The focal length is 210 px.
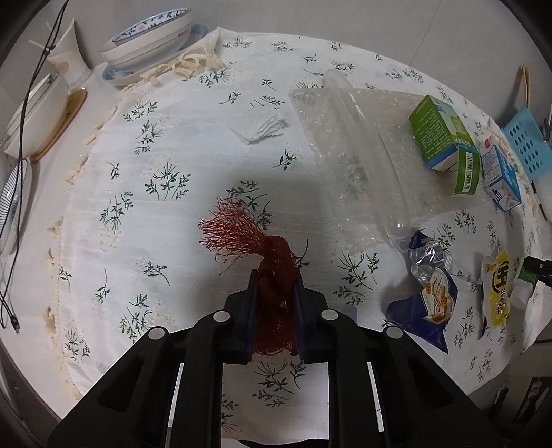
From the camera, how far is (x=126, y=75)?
188mm

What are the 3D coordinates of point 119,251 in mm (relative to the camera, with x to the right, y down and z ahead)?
(-135, 21, 149)

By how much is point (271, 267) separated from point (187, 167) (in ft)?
0.404

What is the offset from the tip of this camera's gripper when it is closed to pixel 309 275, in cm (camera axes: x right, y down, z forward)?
(2.6, 0.1, 2.0)

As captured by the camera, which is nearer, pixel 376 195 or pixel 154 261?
pixel 154 261

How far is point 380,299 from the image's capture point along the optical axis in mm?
146

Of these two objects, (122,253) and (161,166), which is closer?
(122,253)

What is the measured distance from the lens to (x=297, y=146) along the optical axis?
0.183 metres

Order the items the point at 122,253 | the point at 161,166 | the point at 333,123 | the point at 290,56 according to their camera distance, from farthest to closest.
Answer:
1. the point at 290,56
2. the point at 333,123
3. the point at 161,166
4. the point at 122,253

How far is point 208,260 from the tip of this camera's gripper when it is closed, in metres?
0.053

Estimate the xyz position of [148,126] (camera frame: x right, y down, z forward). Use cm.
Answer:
(-14.0, -11.2, 18.7)

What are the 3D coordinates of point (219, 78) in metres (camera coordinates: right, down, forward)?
(-0.067, -0.185, 0.211)

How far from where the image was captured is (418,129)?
18.3 cm

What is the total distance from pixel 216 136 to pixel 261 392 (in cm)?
22.3

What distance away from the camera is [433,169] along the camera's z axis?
0.603ft

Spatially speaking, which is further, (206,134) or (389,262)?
(206,134)

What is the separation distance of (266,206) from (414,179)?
154 mm

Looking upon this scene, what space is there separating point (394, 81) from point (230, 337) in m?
0.380

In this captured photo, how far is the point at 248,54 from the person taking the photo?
0.236 meters

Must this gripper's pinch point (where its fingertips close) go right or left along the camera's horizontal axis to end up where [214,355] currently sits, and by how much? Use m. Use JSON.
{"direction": "left", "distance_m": 0.018}

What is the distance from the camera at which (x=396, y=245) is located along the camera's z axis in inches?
6.26

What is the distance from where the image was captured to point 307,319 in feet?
0.245

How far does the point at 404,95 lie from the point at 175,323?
375mm

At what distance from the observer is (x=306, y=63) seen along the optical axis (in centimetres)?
23.1

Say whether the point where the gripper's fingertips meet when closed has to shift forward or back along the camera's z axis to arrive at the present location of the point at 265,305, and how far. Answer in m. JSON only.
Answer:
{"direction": "back", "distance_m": 0.025}

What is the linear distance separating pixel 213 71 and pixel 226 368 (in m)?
0.320

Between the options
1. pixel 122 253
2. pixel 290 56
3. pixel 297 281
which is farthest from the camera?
pixel 290 56
